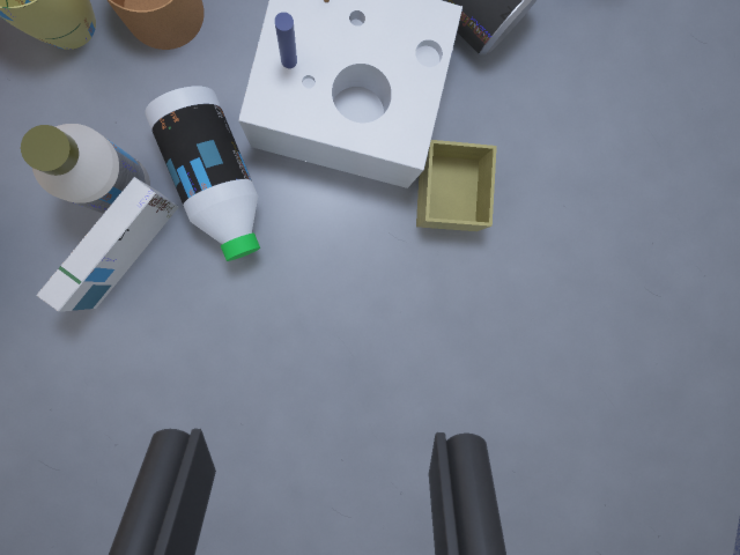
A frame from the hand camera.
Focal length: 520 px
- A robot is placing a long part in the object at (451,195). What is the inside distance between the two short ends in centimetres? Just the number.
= 6
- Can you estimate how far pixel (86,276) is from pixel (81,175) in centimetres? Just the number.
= 8
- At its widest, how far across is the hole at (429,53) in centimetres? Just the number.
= 2
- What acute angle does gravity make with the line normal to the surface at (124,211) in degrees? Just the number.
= 0
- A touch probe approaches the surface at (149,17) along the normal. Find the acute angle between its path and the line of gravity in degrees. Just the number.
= 90
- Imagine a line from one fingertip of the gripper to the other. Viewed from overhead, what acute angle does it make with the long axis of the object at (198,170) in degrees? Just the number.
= 67
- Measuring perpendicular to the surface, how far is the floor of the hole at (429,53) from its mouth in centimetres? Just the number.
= 1
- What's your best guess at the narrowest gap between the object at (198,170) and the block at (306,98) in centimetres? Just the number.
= 1
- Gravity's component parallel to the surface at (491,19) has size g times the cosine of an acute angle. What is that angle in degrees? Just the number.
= 42
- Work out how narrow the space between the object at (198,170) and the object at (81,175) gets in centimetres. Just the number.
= 2
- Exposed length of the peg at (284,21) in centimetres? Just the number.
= 6
